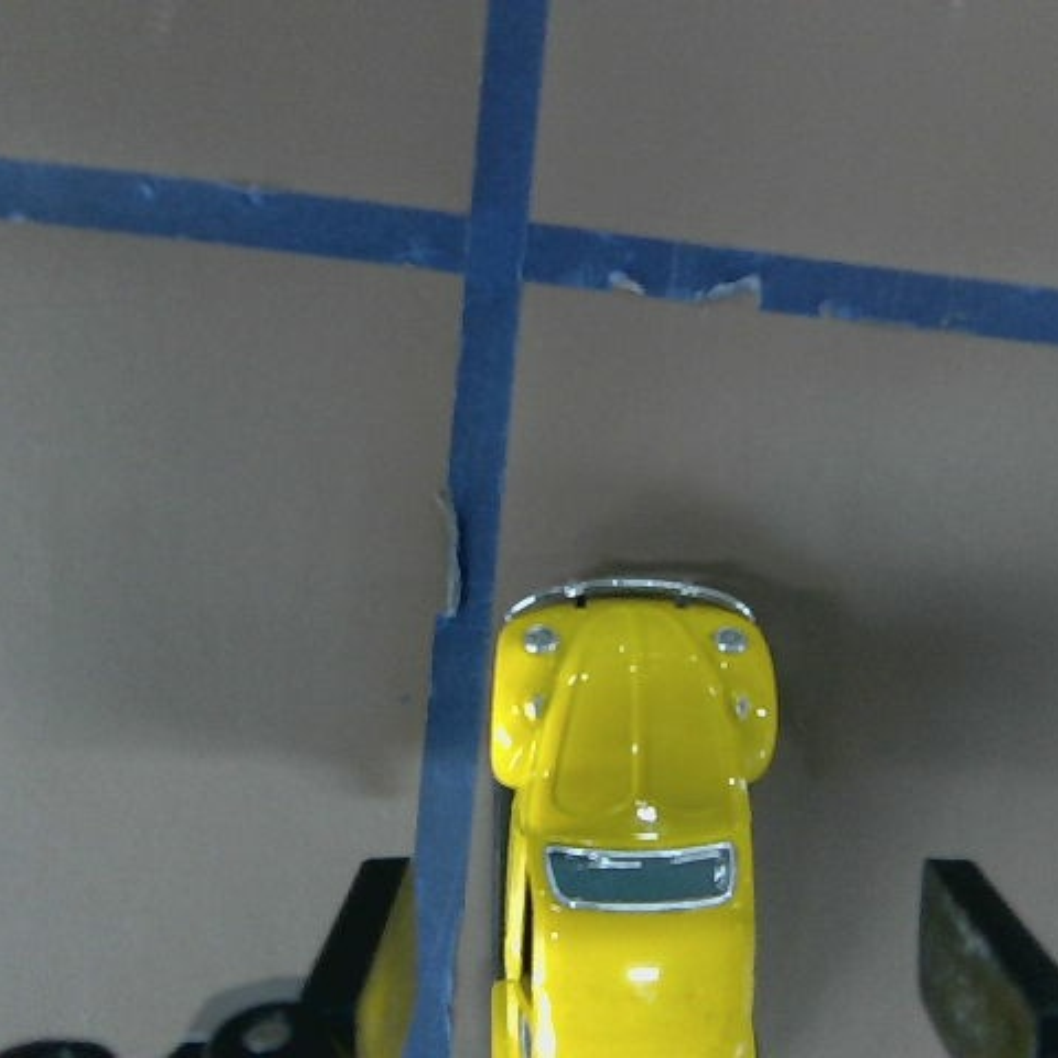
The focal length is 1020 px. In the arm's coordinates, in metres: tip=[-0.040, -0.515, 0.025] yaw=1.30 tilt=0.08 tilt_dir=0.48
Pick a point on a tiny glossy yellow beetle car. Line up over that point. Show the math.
Tiny glossy yellow beetle car: at (633, 715)
Where the gripper would land: (662, 898)
Error right in the picture ≈ -0.005 m
Error up in the picture ≈ 0.030 m
Picture right, in the arm's axes = (cos(yaw), sin(yaw)) = (cos(1.30), sin(1.30)) = (0.267, 0.964)
Picture up, in the arm's axes = (-sin(yaw), cos(yaw)) = (-0.964, 0.267)
Move = error right × picture right + error up × picture up = -0.005 × (0.267, 0.964) + 0.030 × (-0.964, 0.267) = (-0.030, 0.003) m
New position = tip + move = (-0.040, -0.515) + (-0.030, 0.003) = (-0.070, -0.512) m
Length of the move = √((-0.030)² + 0.003²) = 0.030 m
Lined up before moving (within 0.02 m)? 0.030 ≥ 0.02, so no
